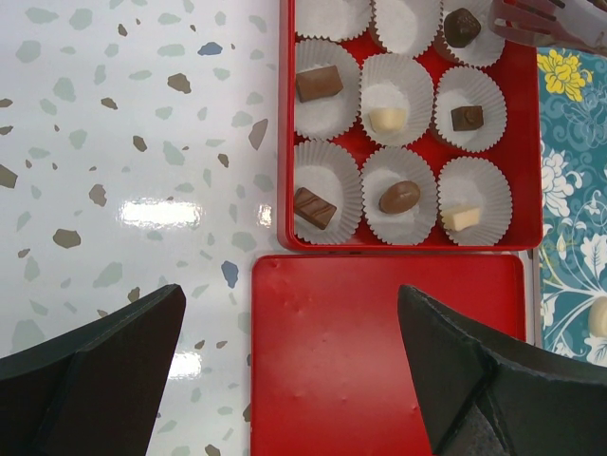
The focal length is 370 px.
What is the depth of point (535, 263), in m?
0.344
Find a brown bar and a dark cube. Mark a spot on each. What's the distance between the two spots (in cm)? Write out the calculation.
Brown bar: at (319, 84), depth ≈ 30.0 cm
Dark cube: at (465, 118), depth ≈ 32.5 cm
Gap in the image plane ≈ 13.1 cm
Depth gap = 32.5 - 30.0 = 2.5 cm
Straight-line distance = √(gap in the image plane² + depth gap²) = √(13.1² + 2.5²) = 13.3 cm
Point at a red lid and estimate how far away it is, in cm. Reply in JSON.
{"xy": [379, 351], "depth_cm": 31.7}
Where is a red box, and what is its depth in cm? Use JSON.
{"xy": [526, 142], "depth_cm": 29.8}
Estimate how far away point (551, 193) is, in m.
0.356
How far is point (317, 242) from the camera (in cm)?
28.9
